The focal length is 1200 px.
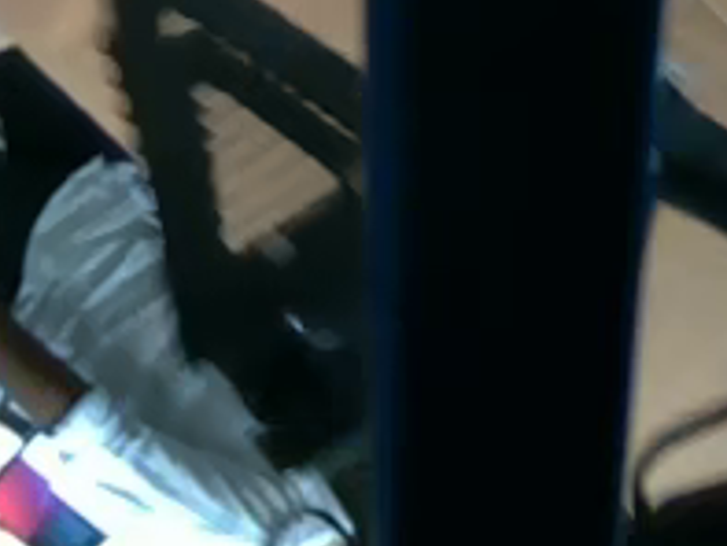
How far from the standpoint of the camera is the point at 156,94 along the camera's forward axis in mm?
226

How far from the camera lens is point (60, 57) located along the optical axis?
1.01 metres

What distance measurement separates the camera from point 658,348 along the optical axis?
93.2 centimetres

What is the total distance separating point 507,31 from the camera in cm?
4.8

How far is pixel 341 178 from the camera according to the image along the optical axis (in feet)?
0.72

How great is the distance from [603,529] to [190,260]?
0.18 m

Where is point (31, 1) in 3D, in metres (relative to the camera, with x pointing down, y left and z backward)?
(-0.202, 0.244, -0.923)

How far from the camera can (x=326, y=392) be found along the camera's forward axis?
0.23 m

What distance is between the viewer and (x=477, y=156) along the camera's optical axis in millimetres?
51

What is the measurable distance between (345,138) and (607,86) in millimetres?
175

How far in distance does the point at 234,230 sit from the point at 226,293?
0.47 inches

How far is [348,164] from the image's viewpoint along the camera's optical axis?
22.1 cm

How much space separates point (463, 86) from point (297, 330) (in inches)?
7.06

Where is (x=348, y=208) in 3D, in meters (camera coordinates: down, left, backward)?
(-0.012, 0.002, -0.220)

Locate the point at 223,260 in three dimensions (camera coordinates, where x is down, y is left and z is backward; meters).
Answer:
(-0.002, 0.025, -0.227)

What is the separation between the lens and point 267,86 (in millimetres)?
224
